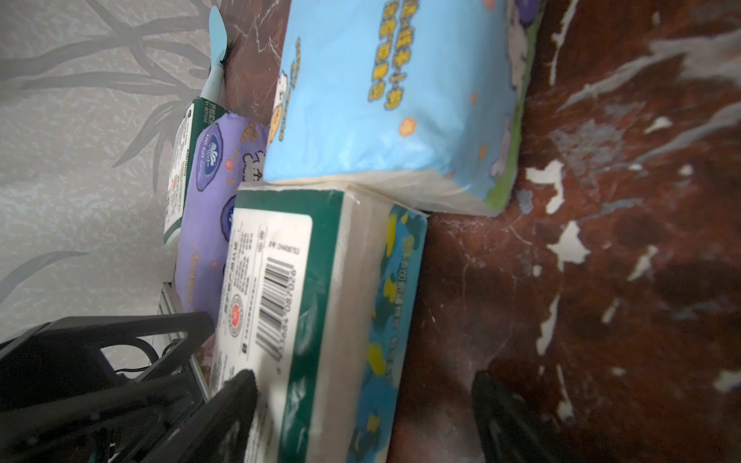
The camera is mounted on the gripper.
**When painting this scene from back to front, would the lilac pack seen at [230, 145] be painted after the light blue tissue pack seen at [400, 93]?
1) yes
2) no**
2

**Putting the lilac pack seen at [230, 145] into the spot the light blue tissue pack seen at [400, 93] currently occupies means moving it which way in the image, right or left?
1) right
2) left**
1

**Compared with the lilac pack seen at [230, 145], does the light blue tissue pack seen at [400, 93] need the focus ring turned more toward infinity?
1) yes
2) no**
2

**Which edge of the image, left or right, should be trimmed inward to remove the light blue tissue pack seen at [400, 93] while keeping the lilac pack seen at [230, 145]?
1) right
2) left**
1

